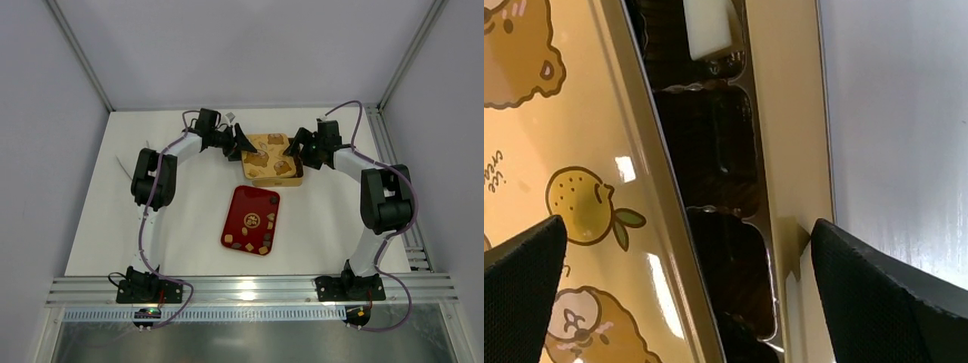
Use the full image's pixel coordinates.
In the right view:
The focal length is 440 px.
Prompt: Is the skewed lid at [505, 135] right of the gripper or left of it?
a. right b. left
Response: b

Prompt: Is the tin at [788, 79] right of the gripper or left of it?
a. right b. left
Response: a

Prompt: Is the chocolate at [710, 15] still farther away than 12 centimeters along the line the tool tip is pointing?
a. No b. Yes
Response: a

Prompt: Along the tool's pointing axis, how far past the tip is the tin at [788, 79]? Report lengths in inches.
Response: 1.0 inches

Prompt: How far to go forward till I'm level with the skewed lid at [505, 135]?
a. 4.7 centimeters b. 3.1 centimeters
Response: b

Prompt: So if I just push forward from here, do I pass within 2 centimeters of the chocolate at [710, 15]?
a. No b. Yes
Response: a

